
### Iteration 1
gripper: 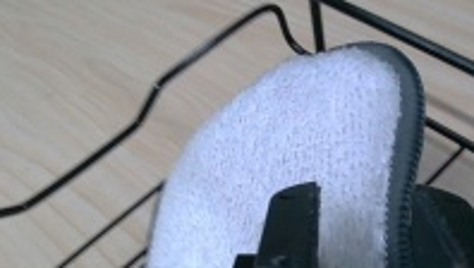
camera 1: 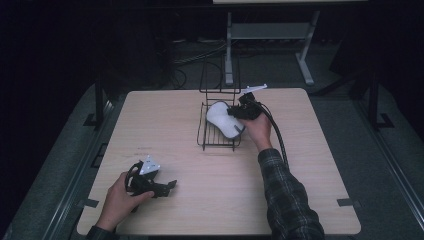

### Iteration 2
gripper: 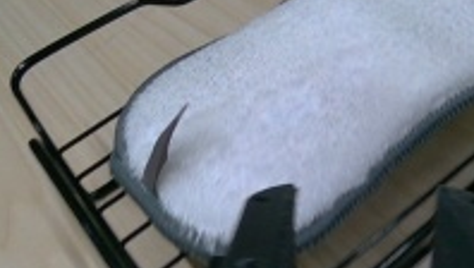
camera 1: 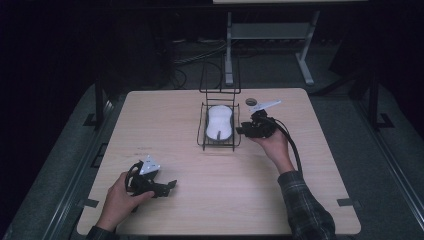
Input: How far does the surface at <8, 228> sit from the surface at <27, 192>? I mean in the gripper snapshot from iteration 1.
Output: 0.7 inches
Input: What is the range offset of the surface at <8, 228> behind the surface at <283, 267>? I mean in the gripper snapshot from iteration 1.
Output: 6.6 inches
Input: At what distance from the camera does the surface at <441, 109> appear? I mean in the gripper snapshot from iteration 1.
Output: 8.8 inches
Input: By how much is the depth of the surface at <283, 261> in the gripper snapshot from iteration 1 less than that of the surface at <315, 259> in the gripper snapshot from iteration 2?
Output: 4.4 inches
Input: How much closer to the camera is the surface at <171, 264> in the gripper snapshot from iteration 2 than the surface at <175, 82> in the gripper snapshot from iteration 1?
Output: 3.1 inches
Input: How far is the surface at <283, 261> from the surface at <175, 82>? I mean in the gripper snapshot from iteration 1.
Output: 8.4 inches
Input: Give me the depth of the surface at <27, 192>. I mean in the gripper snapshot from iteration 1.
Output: 9.8 inches
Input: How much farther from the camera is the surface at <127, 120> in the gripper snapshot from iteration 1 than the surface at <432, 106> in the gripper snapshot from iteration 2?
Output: 4.4 inches
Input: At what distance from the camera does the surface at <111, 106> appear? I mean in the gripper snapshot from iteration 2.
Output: 10.2 inches
